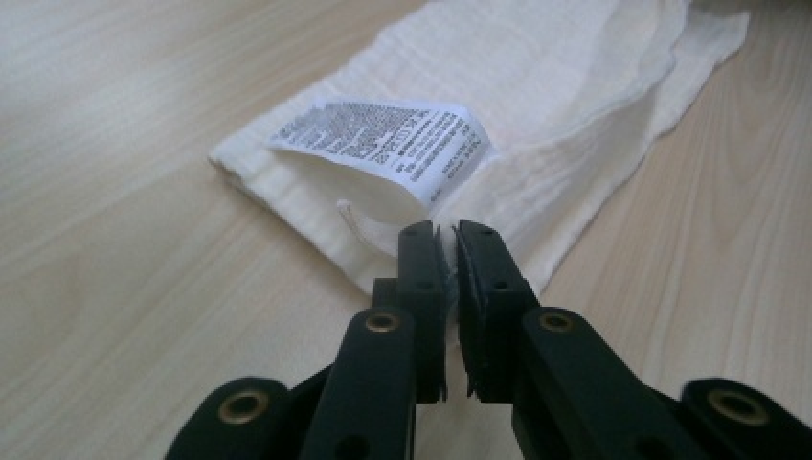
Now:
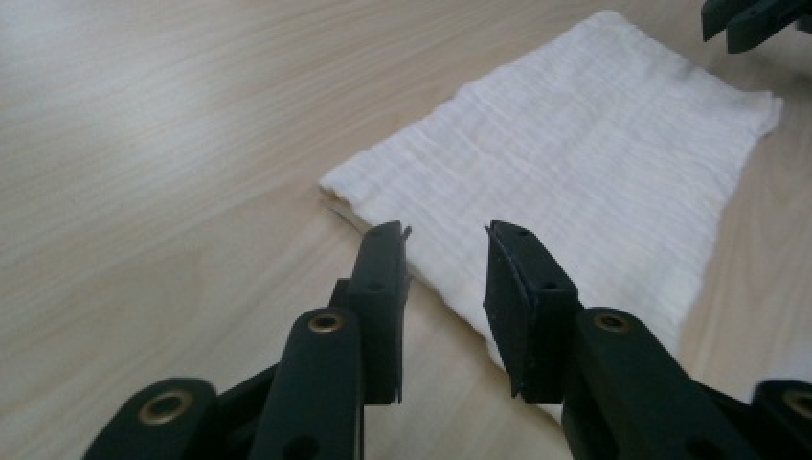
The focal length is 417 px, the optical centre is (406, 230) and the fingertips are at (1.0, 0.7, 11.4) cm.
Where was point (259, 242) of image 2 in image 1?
[149, 236]
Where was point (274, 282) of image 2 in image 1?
[169, 283]
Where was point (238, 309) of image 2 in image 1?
[125, 319]
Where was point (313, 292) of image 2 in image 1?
[216, 290]
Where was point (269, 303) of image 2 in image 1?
[161, 310]
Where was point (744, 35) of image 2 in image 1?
out of view
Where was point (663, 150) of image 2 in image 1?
[616, 80]
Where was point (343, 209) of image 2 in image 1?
[240, 185]
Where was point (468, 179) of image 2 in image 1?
[385, 135]
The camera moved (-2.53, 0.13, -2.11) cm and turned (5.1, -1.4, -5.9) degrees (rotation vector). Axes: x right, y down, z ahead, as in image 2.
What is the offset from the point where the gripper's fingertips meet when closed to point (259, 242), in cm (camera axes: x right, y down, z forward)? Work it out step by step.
In image 1: (149, 236)
Lens distortion: small
Corrected for the turn = (149, 236) rotated by (-5.1, 1.4, 5.9) degrees = (161, 247)
Parallax in x = 161 - 259 = -98 px
Pixels from centre = 161 - 406 = -245 px
Depth = (focal length × move right - pixels from centre × move ahead) / parallax = (417 × (-2.53) - (-245) × (-2.11)) / (-98) = (-1055.01 - 516.95) / (-98) = -1571.96 / (-98) = 16.0 cm
Right of the camera = (x - centre x) × depth / focal length = (259 - 406) × 16.0 / 417 = -5.6 cm
Down from the camera = (y - centre y) × depth / focal length = (242 - 230) × 16.0 / 417 = 0.5 cm
Offset = (right, down, depth) - fingertips = (-5.6, 0.5, 16.0) - (1.0, 0.7, 11.4) = (-6.6, -0.2, 4.6) cm
Between the fingers? no
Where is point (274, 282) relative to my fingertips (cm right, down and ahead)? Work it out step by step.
In image 1: (169, 283)
Lens distortion: small
Corrected for the turn = (169, 283) rotated by (-5.1, 1.4, 5.9) degrees = (173, 296)
Parallax in x = 173 - 274 = -101 px
Pixels from centre = 173 - 406 = -233 px
Depth = (focal length × move right - pixels from centre × move ahead) / parallax = (417 × (-2.53) - (-233) × (-2.11)) / (-101) = (-1055.01 - 491.63) / (-101) = -1546.64 / (-101) = 15.3 cm
Right of the camera = (x - centre x) × depth / focal length = (274 - 406) × 15.3 / 417 = -4.8 cm
Down from the camera = (y - centre y) × depth / focal length = (282 - 230) × 15.3 / 417 = 1.9 cm
Offset = (right, down, depth) - fingertips = (-4.8, 1.9, 15.3) - (1.0, 0.7, 11.4) = (-5.8, 1.2, 3.9) cm
Between the fingers? no
